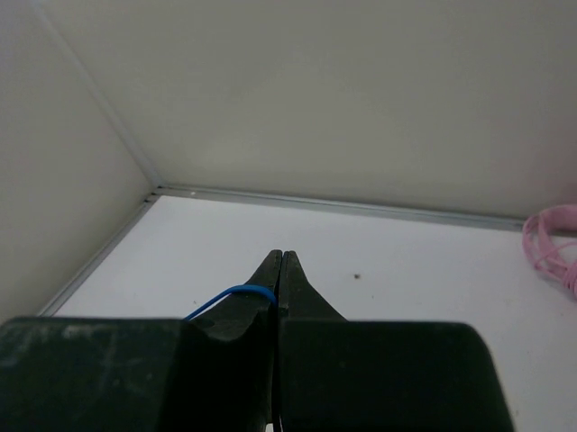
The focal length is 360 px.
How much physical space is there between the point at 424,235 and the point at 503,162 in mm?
175

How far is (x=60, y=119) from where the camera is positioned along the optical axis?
2.511 feet

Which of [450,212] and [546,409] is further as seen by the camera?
[450,212]

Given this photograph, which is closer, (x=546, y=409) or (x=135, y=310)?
(x=546, y=409)

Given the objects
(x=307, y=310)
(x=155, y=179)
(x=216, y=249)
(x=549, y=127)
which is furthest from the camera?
(x=155, y=179)

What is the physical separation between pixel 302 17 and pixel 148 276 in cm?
56.4

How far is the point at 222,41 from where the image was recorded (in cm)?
59.8

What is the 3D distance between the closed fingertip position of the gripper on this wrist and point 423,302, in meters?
0.455

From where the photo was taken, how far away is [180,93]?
0.723 m

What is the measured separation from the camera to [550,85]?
0.455 metres

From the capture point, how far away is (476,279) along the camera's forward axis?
0.547 metres

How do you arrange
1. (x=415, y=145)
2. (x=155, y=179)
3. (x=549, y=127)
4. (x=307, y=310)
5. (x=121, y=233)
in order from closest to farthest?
(x=307, y=310), (x=549, y=127), (x=415, y=145), (x=121, y=233), (x=155, y=179)

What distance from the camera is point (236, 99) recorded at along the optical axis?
67.9 cm

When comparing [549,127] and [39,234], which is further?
[39,234]

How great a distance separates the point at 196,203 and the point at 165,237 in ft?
0.377

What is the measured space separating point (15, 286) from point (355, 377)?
2.998ft

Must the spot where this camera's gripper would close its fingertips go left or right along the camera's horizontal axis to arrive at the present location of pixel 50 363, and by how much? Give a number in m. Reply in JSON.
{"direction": "left", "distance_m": 0.016}

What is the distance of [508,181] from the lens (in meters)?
0.576

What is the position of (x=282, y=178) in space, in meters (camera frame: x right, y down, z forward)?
(-0.031, -0.077, 0.789)

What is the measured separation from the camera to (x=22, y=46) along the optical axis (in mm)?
691

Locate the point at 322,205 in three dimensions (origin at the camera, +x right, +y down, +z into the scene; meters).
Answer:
(0.055, -0.017, 0.759)

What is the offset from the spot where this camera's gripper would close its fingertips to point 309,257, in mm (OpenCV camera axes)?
(30, 64, 512)

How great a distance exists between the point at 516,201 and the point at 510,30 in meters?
0.288

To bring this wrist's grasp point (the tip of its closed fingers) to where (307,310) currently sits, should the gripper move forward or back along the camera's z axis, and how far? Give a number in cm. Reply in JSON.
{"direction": "back", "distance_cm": 6.6}

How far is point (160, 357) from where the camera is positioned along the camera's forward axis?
0.031 metres

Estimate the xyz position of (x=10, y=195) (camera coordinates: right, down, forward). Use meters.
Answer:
(-0.570, -0.035, 0.697)

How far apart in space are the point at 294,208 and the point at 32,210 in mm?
550
